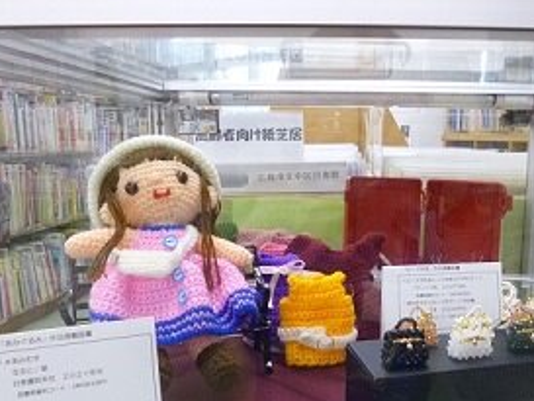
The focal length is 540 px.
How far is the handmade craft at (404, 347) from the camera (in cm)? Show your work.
Edges: (404, 317), (404, 370)
True span ≈ 4.4 cm
Apparent span = 370 - 317 = 53 px
Depth = focal length * true span / apparent span = 540 * 4.4 / 53 = 44.8 cm
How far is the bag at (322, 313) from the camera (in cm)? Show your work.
Edges: (315, 271), (315, 367)
True span ≈ 11.1 cm
Apparent span = 367 - 271 = 96 px
Depth = focal length * true span / apparent span = 540 * 11.1 / 96 = 62.4 cm
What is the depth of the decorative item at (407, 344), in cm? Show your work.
Edges: (405, 317), (405, 370)
True span ≈ 4.5 cm
Apparent span = 370 - 317 = 53 px
Depth = focal length * true span / apparent span = 540 * 4.5 / 53 = 45.8 cm
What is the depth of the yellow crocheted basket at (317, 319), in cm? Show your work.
Edges: (315, 271), (315, 367)
True span ≈ 11.1 cm
Apparent span = 367 - 271 = 96 px
Depth = focal length * true span / apparent span = 540 * 11.1 / 96 = 62.4 cm
